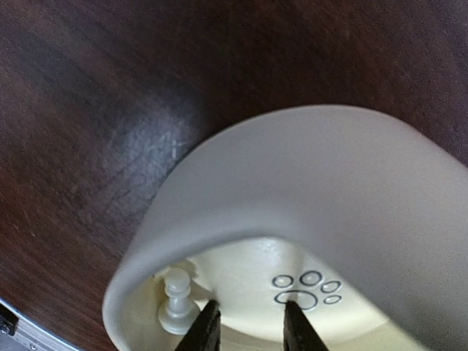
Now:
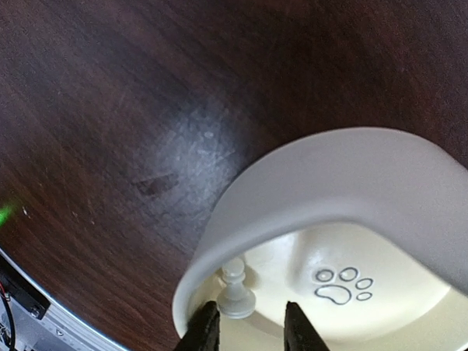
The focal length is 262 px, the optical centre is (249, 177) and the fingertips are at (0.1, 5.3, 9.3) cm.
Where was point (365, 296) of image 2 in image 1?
[333, 299]
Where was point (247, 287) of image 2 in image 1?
[192, 300]
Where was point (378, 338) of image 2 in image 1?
[355, 338]
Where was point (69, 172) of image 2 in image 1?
[3, 183]
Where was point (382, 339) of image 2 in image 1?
[361, 339]
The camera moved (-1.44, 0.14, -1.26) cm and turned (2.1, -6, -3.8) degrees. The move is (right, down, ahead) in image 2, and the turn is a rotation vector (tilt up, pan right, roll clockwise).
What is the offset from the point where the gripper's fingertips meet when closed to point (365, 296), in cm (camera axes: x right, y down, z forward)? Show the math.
Match in image 1: (333, 299)
Lens distortion: too large to triangulate
Depth ≈ 9.7 cm
Right of the camera ≈ 5.0 cm
Down from the camera ≈ 5.1 cm
From the fingertips = (right, down, depth) − fingertips = (5.0, 5.1, 9.7) − (0.1, 5.3, 9.3) = (4.9, -0.2, 0.4) cm
Would closing now pinch that exact spot? maybe
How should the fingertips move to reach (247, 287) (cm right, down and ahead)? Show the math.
Match in image 1: (192, 300)
Lens distortion: too large to triangulate
Depth ≈ 10.1 cm
Right of the camera ≈ -0.1 cm
Down from the camera ≈ 4.5 cm
From the fingertips = (right, down, depth) − fingertips = (-0.1, 4.5, 10.1) − (0.1, 5.3, 9.3) = (-0.2, -0.8, 0.8) cm
Would closing now pinch that exact spot? maybe
